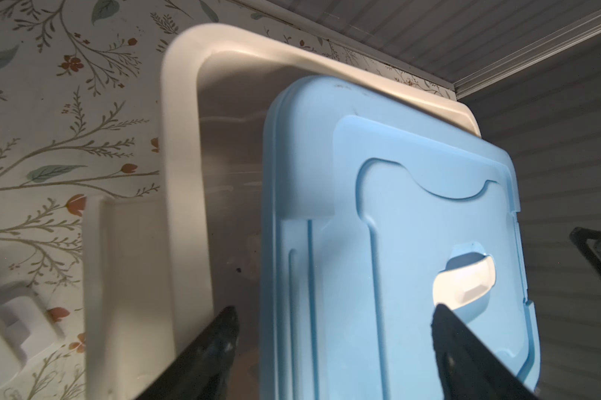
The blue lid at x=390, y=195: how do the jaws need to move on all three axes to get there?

0.034 metres to the right / 0.013 metres up / 0.063 metres forward

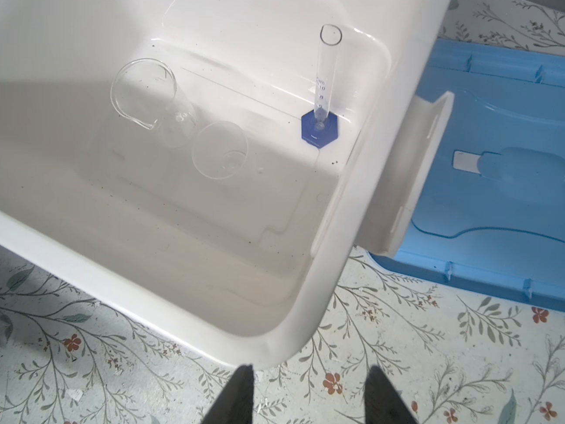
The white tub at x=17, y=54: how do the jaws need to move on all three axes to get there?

0.242 metres to the left / 0.089 metres up / 0.217 metres forward

